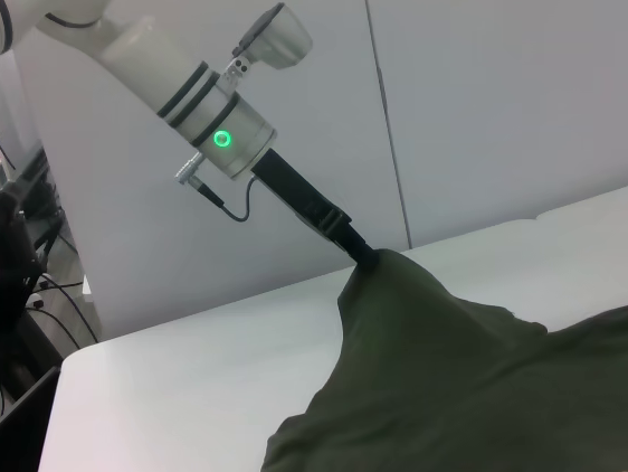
Which object has the greater depth, the point at [603, 63] or the point at [164, 147]? It would be the point at [603, 63].
Which is the closer of the two, the point at [10, 334] or the point at [621, 94]? The point at [621, 94] is in front.
is the point at [524, 116] further away than 2100 mm from cam
Return a boolean. false
If I'm looking through this camera, how far away is the point at [122, 143]? The depth is 762 mm.
What's the depth of the point at [419, 27] in this frame? The depth is 815 mm.
